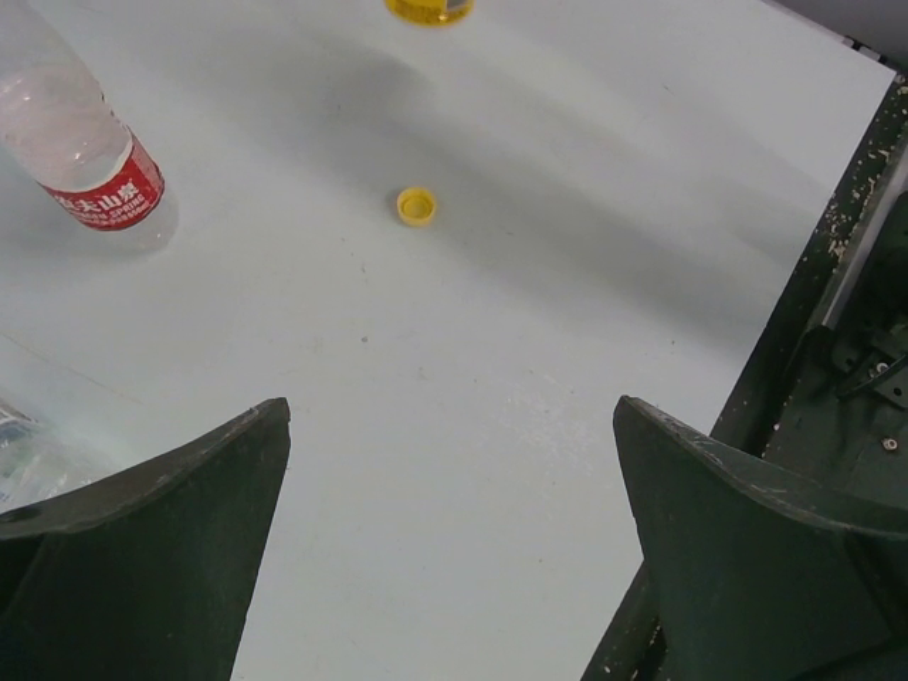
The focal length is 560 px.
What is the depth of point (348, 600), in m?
0.35
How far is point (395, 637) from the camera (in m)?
0.35
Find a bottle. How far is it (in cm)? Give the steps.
Location: (61, 131)
Edges: (21, 165), (107, 104)
Size in pixels = √((107 - 21)² + (165 - 104)²) = 105 px
Actual size ≈ 6.0 cm
Distance from the camera = focal length · actual size / size in pixels = 560 · 6.0 / 105 = 32.0 cm
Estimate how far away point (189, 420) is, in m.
0.38
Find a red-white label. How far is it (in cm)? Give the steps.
Location: (111, 206)
Edges: (73, 214), (156, 166)
Size in pixels = √((156 - 73)² + (214 - 166)²) = 96 px
Actual size ≈ 6.2 cm
Distance from the camera = focal length · actual size / size in pixels = 560 · 6.2 / 96 = 36.2 cm
